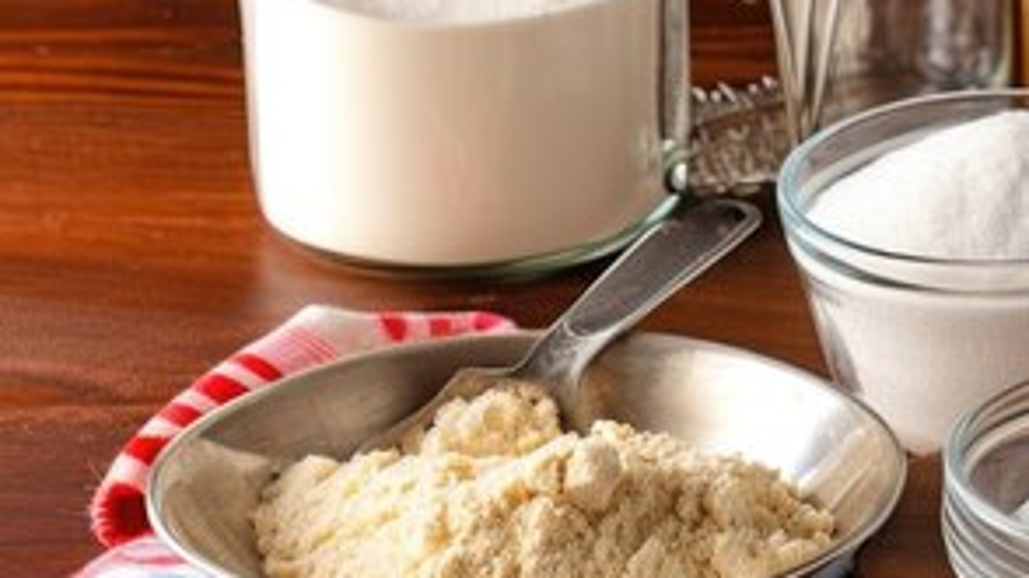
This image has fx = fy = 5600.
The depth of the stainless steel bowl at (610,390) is 5.1 feet.
